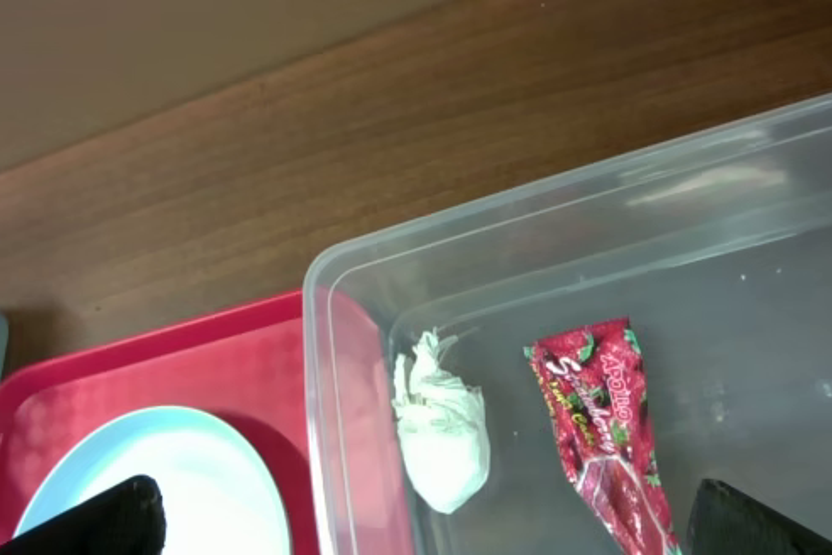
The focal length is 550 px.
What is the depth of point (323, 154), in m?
0.40
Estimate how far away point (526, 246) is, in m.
0.27
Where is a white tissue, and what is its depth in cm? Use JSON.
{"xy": [437, 405], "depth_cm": 27.4}
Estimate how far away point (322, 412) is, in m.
0.22
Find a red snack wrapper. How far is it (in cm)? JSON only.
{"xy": [584, 361], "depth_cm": 28.2}
